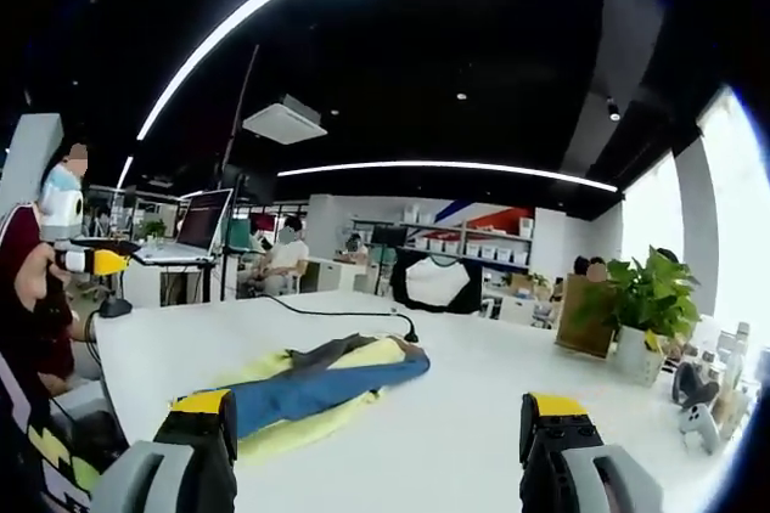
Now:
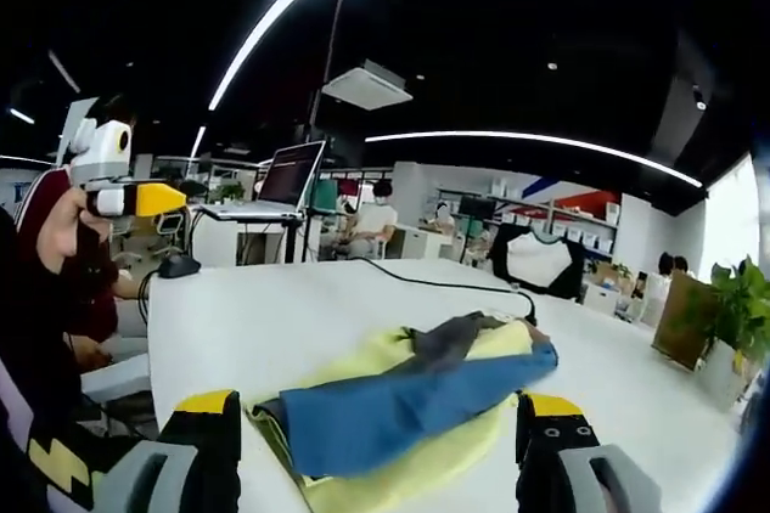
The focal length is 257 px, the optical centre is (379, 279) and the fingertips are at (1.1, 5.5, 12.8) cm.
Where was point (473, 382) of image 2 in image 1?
[332, 384]
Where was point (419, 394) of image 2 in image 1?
[283, 392]
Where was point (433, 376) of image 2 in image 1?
[297, 380]
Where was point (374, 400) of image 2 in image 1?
[251, 395]
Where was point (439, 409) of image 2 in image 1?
[298, 402]
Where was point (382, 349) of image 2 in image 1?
[269, 364]
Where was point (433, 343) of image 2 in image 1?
[308, 359]
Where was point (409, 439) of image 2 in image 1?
[269, 421]
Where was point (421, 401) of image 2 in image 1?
[284, 397]
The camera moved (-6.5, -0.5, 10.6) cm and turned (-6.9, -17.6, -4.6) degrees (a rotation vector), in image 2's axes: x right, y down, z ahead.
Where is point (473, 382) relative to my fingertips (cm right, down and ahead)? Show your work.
Match in image 1: (332, 384)
Lens distortion: too large to triangulate
Estimated depth ≈ 22.6 cm
Right of the camera ≈ 9.3 cm
Down from the camera ≈ 10.1 cm
From the fingertips = (right, down, depth) − fingertips = (9.3, 10.1, 22.6) − (1.1, 5.5, 12.8) = (8.2, 4.6, 9.8) cm
Between the fingers? no
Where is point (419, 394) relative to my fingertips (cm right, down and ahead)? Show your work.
Match in image 1: (283, 392)
Lens distortion: too large to triangulate
Estimated depth ≈ 20.1 cm
Right of the camera ≈ 3.4 cm
Down from the camera ≈ 9.7 cm
From the fingertips = (right, down, depth) − fingertips = (3.4, 9.7, 20.1) − (1.1, 5.5, 12.8) = (2.3, 4.2, 7.3) cm
Between the fingers? no
